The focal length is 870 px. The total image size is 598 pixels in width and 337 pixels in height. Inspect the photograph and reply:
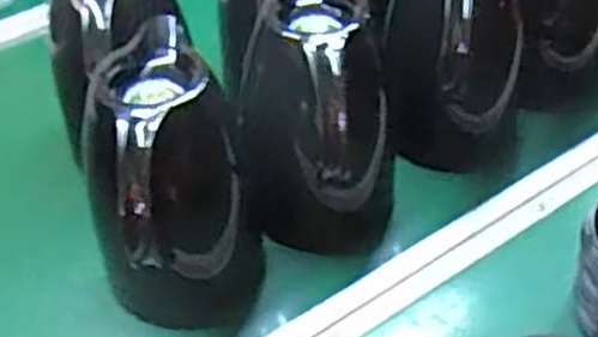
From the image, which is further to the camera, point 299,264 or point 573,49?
point 573,49

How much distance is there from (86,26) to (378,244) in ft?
0.966

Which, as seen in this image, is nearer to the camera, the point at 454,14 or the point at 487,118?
the point at 454,14

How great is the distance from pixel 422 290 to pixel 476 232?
0.078 meters

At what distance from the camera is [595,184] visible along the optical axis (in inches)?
30.68

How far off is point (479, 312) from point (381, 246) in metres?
0.103

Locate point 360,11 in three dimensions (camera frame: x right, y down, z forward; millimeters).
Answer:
(45, -115, 645)

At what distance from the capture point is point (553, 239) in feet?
2.407

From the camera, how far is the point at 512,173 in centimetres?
80.0

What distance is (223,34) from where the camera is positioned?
2.725 feet

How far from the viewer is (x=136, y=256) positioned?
22.49 inches

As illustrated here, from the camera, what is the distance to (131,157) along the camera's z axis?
1.812 feet

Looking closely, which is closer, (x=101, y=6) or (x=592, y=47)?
(x=101, y=6)

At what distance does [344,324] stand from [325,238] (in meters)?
0.087

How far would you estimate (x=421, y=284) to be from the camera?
2.291ft

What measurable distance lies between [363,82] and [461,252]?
16.7 centimetres

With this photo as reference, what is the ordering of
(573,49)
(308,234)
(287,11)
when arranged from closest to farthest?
1. (287,11)
2. (308,234)
3. (573,49)

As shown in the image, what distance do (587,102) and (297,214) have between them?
0.337 metres

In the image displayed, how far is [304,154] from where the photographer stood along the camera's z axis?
26.89 inches

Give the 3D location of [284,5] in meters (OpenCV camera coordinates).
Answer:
(-0.010, -0.120, 0.648)

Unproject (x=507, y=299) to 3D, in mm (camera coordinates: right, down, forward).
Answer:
(170, 106, 700)

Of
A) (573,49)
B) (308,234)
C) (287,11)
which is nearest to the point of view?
(287,11)

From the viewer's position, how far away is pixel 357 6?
2.111 ft
